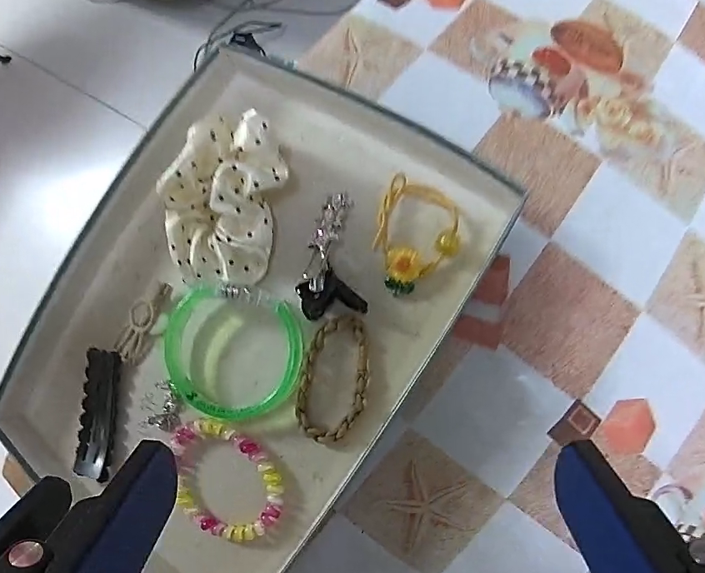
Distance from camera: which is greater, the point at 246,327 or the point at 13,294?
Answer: the point at 13,294
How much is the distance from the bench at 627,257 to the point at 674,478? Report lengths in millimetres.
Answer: 129 millimeters
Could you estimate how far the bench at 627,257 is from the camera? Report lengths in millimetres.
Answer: 262 millimeters
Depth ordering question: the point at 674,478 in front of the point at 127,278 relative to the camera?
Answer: yes
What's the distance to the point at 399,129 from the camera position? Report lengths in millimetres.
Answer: 271 millimeters
